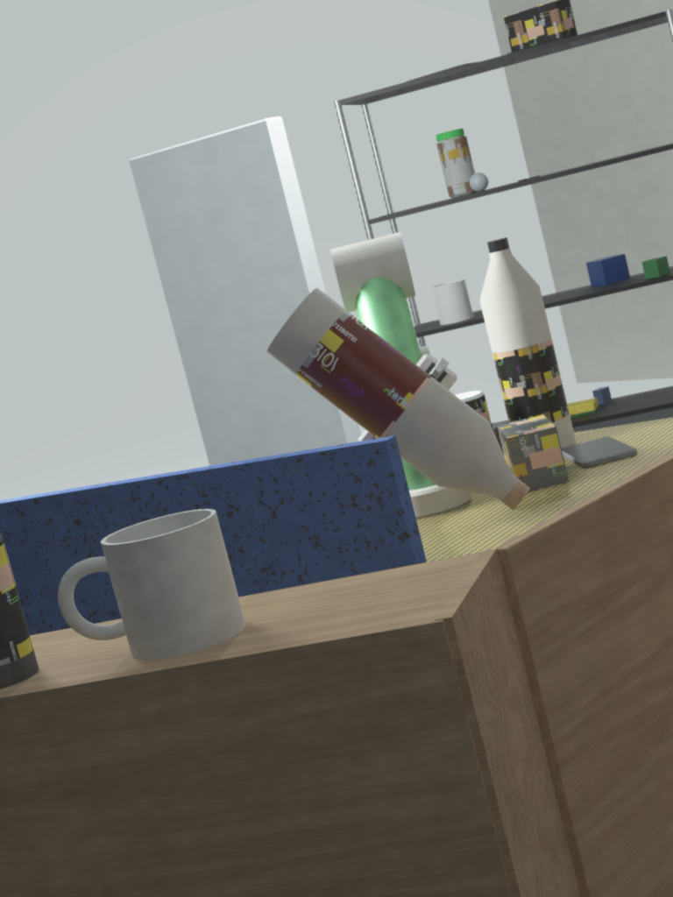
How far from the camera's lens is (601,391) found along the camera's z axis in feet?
12.114

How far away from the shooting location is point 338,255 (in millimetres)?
2145

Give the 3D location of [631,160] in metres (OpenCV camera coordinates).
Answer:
(1.268, -1.237, 7.276)

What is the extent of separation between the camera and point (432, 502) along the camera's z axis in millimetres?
2169

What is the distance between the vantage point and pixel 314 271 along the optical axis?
13.272ft

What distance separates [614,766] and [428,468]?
24.26 inches

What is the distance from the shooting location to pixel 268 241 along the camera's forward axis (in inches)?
158.94

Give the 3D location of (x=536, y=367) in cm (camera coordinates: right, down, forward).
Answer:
(28.5, -11.6, 241.3)

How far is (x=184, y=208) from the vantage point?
162.80 inches

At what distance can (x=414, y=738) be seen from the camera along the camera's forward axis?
3.333 feet

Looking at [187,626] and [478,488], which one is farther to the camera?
[478,488]

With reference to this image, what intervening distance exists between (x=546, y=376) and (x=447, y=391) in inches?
25.59

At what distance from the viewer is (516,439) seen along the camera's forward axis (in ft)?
7.097

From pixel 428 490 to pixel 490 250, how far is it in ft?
1.435

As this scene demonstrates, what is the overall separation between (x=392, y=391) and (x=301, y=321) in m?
0.120

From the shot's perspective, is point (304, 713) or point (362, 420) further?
point (362, 420)

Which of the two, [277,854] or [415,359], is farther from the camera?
[415,359]

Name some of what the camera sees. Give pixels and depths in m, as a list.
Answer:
- bottle (393,399): 1.768 m
- box (534,452): 2.165 m
